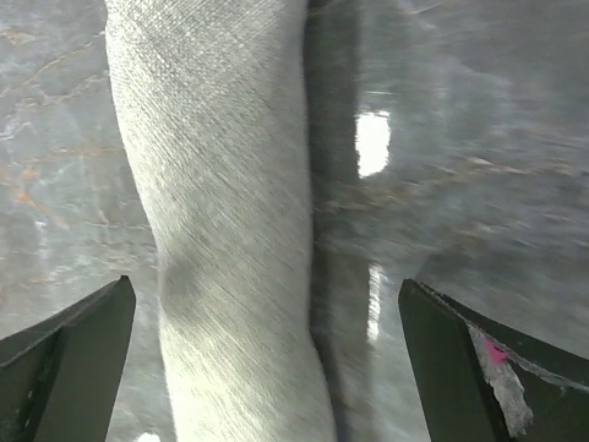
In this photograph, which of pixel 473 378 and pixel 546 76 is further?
pixel 546 76

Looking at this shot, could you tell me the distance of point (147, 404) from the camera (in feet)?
0.820

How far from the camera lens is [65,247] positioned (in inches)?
9.96

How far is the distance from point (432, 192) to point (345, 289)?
0.048m

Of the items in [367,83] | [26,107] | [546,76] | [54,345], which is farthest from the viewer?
[26,107]

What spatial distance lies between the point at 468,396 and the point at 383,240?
0.068m

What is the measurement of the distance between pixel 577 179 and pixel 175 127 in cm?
11.1

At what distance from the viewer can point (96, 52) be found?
0.678ft

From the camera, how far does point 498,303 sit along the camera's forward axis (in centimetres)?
14.8

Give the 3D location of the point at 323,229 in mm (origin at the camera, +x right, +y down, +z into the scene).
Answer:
(10, 3, 172)

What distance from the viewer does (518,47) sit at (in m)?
0.130

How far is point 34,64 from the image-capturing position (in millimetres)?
229

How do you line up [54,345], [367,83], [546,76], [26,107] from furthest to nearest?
1. [26,107]
2. [367,83]
3. [546,76]
4. [54,345]

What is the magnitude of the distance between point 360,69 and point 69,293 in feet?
0.670

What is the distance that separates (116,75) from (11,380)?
0.306ft

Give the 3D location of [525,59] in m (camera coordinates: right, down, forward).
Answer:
(0.061, -0.043, 0.130)

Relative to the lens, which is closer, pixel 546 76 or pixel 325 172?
pixel 546 76

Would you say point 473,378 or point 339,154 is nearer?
point 473,378

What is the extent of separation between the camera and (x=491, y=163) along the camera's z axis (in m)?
0.140

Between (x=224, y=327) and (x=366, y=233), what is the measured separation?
5.7 centimetres

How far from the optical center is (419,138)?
0.148 metres

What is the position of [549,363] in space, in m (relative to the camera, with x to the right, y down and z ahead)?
(0.045, 0.025, 0.085)

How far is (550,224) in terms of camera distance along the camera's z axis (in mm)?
136
